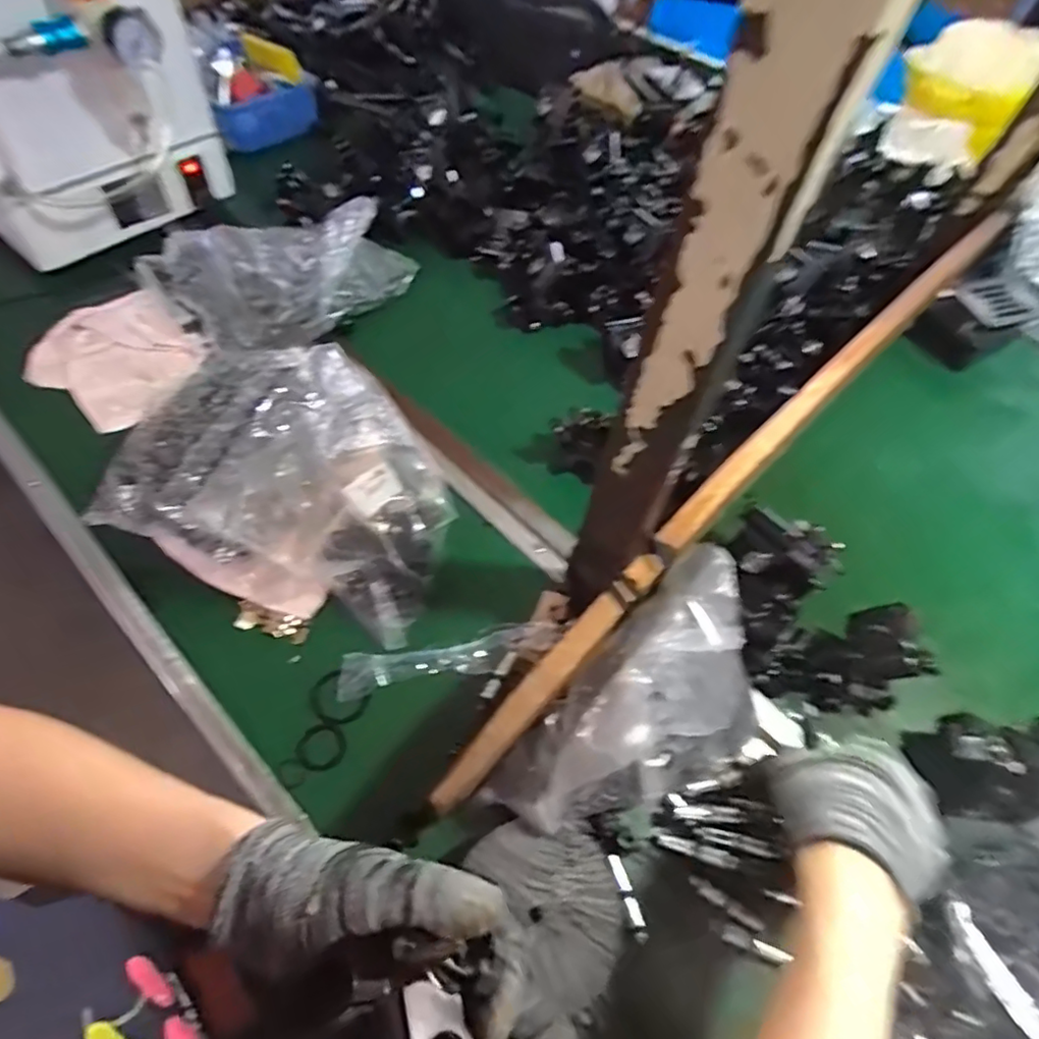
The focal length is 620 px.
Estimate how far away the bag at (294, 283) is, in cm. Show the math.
Edge pixels: (169, 309), (415, 263)
True size: about 24.1 cm
Apparent size = sqrt((415 - 169)^2 + (309 - 263)^2) = 250 px
Depth = focal length * true size / apparent size = 620 * 24.1 / 250 = 59.8 cm
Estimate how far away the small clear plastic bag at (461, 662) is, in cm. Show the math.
Edge pixels: (336, 680), (558, 637)
True size: about 16.7 cm
Apparent size = sqrt((558 - 336)^2 + (680 - 637)^2) = 226 px
Depth = focal length * true size / apparent size = 620 * 16.7 / 226 = 45.8 cm
